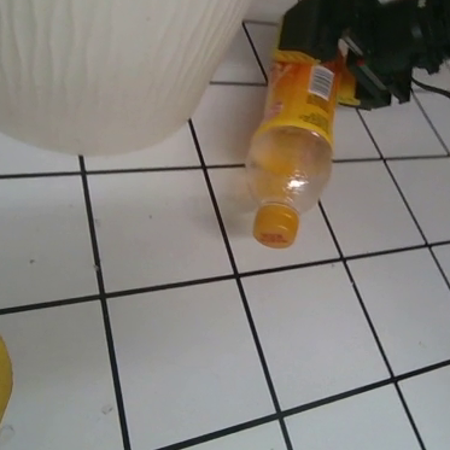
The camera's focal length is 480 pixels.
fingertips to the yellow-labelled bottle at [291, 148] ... 26.1 cm
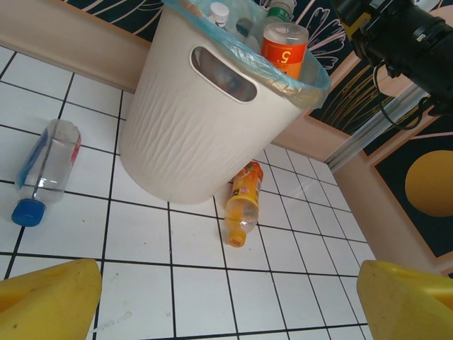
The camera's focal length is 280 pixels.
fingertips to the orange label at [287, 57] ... 33.9 cm
